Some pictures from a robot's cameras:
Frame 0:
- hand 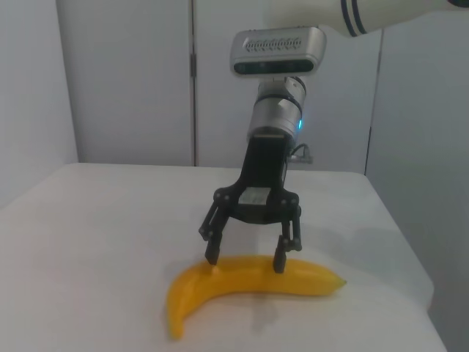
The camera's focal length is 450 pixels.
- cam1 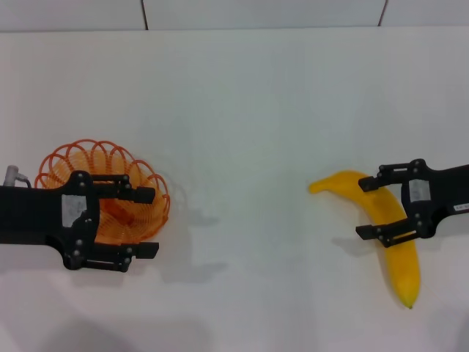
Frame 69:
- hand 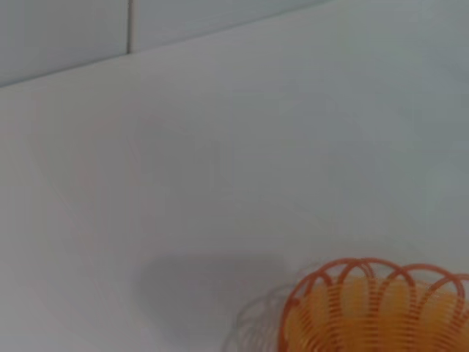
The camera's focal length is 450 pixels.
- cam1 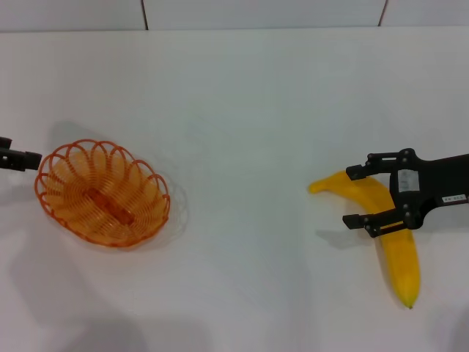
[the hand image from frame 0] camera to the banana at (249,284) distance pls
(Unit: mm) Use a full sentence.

The camera's distance to the banana at (249,284) comes out to 487 millimeters.

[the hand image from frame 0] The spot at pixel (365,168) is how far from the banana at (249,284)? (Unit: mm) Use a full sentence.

As the crow flies, the banana at (249,284) to the spot at pixel (365,168) is 576 millimeters.

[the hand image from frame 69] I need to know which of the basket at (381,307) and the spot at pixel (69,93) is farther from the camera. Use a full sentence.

Of the basket at (381,307) and the spot at pixel (69,93), the one farther from the camera is the spot at pixel (69,93).

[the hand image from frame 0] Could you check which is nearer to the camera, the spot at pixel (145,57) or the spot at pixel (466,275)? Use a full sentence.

The spot at pixel (145,57) and the spot at pixel (466,275) differ in depth, and the closer of them is the spot at pixel (466,275).

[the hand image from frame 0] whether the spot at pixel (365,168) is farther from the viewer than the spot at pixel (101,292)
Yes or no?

yes

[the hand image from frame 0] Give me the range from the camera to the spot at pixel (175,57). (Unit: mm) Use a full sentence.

Along the camera's viewing axis, the spot at pixel (175,57) is 873 millimeters out.

